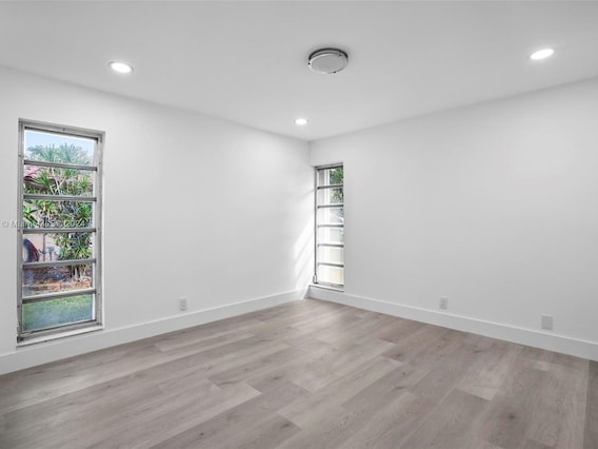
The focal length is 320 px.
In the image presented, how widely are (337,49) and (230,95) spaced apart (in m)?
1.35

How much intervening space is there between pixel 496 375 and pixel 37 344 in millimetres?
3989

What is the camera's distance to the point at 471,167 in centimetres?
380

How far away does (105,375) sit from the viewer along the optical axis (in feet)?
8.61

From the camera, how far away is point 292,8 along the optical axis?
6.66 ft

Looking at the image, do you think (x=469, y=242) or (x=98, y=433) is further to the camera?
(x=469, y=242)

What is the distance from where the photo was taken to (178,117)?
3.76 meters

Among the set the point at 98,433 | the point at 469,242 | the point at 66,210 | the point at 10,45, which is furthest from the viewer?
the point at 469,242

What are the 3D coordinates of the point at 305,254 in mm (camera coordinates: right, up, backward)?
(106, -500, -5391)

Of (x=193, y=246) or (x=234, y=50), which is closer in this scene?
(x=234, y=50)

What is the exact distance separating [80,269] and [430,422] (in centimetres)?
335

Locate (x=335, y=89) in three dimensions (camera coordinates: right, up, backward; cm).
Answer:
(36, 137, -328)

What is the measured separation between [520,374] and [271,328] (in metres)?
2.43

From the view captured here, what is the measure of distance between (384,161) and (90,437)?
4.20 meters

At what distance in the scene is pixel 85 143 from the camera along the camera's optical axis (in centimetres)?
322

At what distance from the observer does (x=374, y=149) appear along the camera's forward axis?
4.64 m

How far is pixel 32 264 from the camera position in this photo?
9.44ft

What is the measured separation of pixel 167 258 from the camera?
12.0ft

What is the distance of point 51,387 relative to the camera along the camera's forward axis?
2.42 m

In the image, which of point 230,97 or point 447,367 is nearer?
point 447,367

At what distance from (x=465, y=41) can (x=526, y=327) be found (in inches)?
112

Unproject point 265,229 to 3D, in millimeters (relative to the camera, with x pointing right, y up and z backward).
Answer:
(-497, -69, -4746)

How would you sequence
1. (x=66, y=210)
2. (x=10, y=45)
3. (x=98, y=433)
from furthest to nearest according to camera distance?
(x=66, y=210)
(x=10, y=45)
(x=98, y=433)
